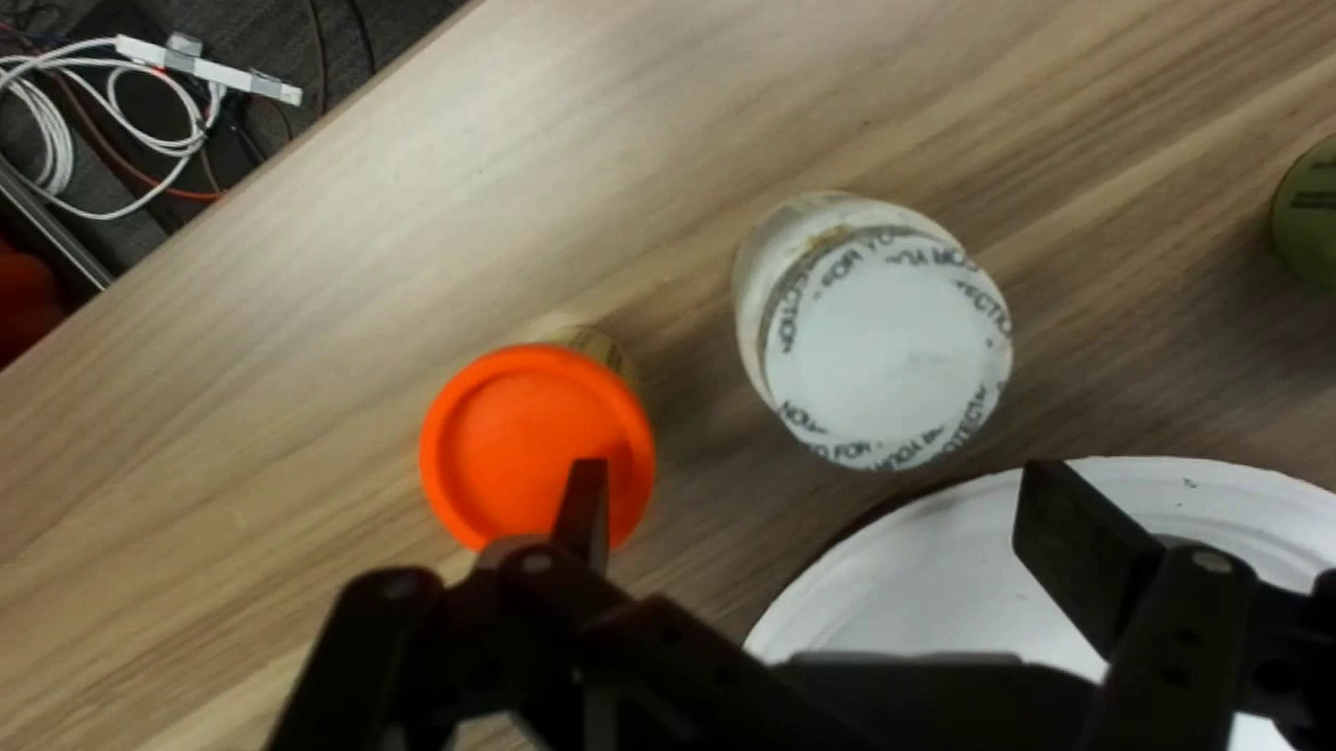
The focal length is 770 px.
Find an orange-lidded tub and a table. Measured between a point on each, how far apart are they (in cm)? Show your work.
Orange-lidded tub: at (513, 429), depth ≈ 16.5 cm
Table: at (502, 207), depth ≈ 20.3 cm
Difference in the image plane ≈ 5.8 cm
Depth difference = 20.3 - 16.5 = 3.8 cm
Straight-line distance = √(difference in the image plane² + depth difference²) = √(5.8² + 3.8²) = 6.9 cm
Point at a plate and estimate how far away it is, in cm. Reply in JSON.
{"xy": [919, 594], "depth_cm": 22.4}
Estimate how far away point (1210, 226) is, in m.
0.194
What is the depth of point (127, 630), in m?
0.248
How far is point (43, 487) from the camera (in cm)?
23.5
